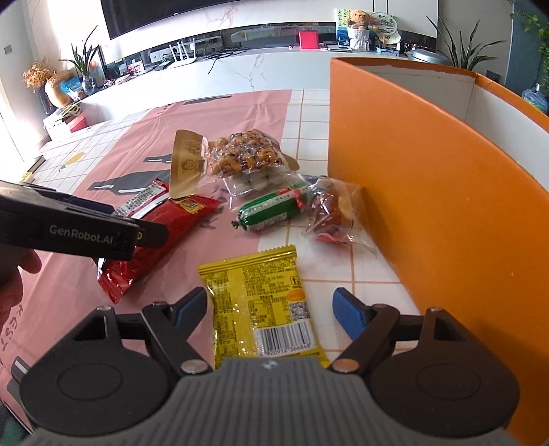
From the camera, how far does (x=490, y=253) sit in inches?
3.24

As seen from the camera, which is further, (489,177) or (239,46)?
(239,46)

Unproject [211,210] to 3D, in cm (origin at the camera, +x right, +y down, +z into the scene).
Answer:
(-5.2, -1.8, 21.8)

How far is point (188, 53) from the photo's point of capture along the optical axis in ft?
4.756

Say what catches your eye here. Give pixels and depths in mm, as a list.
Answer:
- yellow packet [259,302]: 152 mm
- red packet [176,224]: 195 mm
- orange box [429,192]: 114 mm
- green sausage [271,211]: 193 mm

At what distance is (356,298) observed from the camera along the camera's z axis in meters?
0.115

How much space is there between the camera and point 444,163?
0.097 meters

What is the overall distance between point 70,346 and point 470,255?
6.32 inches

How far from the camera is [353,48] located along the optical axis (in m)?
1.278

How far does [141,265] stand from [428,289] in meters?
0.196

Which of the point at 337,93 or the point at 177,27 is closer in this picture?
the point at 337,93

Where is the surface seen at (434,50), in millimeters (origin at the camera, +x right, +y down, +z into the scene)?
(1154, -1271, 1193)

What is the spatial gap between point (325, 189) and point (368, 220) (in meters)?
0.046

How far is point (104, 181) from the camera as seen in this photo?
288 millimetres

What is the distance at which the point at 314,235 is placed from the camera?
0.178 m

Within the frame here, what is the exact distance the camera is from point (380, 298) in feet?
0.510

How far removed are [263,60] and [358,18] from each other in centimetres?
69.5

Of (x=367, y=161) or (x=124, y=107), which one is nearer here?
(x=367, y=161)
